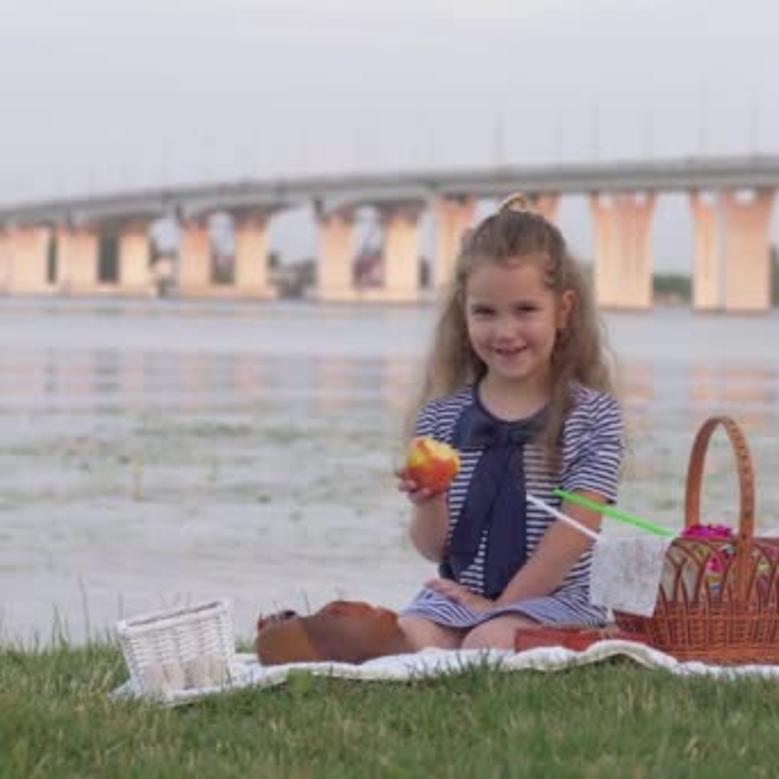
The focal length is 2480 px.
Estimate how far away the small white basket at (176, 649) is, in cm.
528.1
